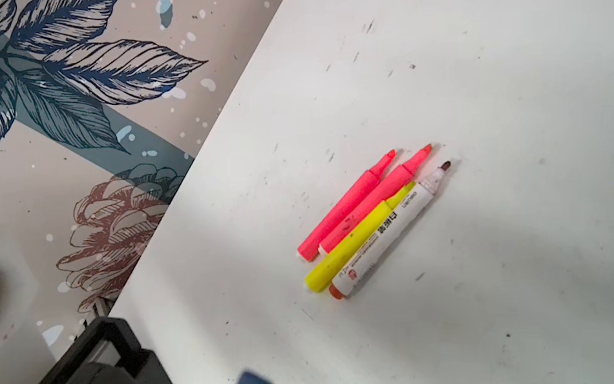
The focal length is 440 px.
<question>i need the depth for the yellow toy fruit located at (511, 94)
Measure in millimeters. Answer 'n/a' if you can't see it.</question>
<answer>n/a</answer>
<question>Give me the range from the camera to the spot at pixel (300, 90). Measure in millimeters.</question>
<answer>~536 mm</answer>
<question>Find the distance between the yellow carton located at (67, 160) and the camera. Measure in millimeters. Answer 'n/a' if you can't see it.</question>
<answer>n/a</answer>
